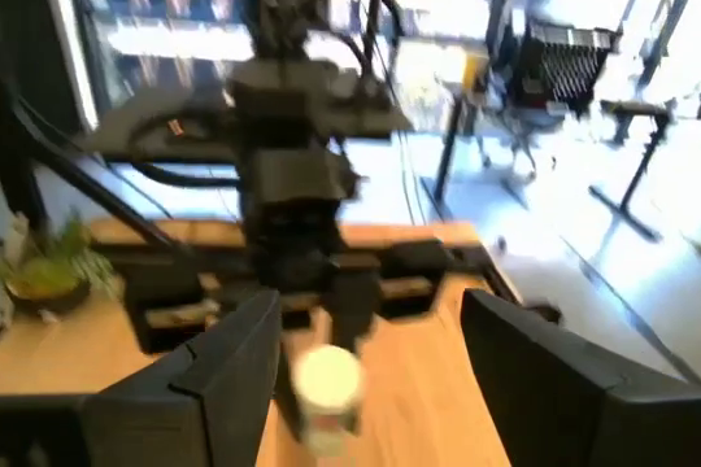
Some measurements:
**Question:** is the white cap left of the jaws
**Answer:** yep

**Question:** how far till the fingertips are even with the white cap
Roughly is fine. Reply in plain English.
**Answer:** The along-axis distance from the fingertips to the white cap works out to 4 cm.

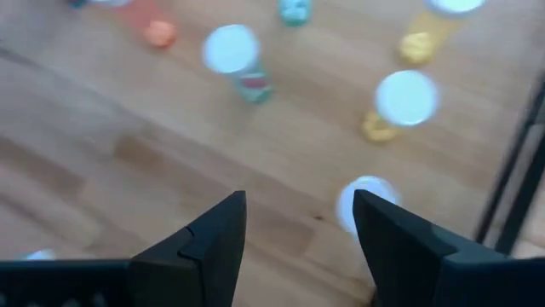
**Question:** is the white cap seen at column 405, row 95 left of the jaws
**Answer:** nope

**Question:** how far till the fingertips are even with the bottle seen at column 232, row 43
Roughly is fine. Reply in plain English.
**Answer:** The along-axis distance from the fingertips to the bottle seen at column 232, row 43 works out to 6 cm.

